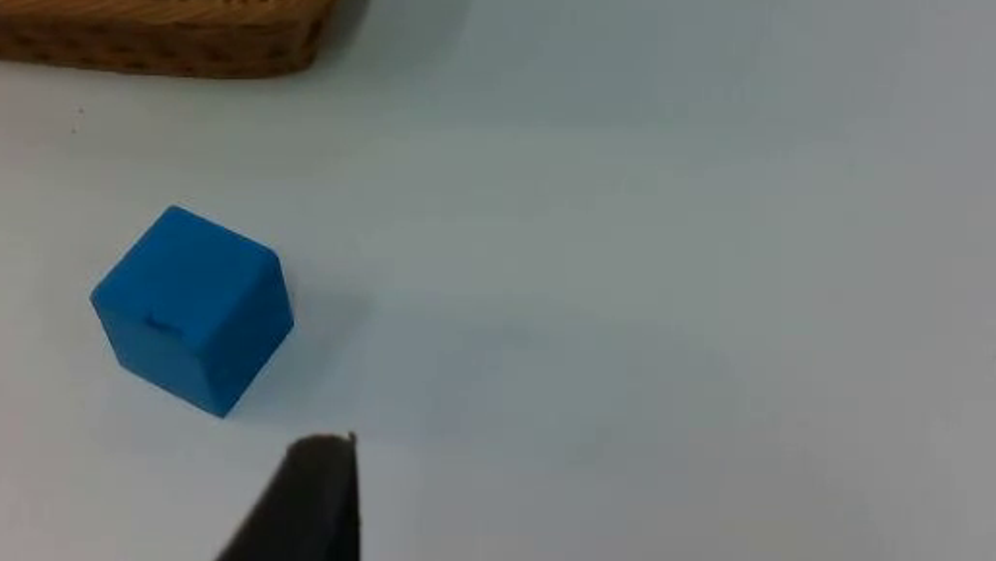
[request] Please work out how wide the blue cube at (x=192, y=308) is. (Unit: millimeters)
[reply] Around 65 mm, I'd say.
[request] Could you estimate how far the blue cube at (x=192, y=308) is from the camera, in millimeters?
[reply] The depth is 416 mm.
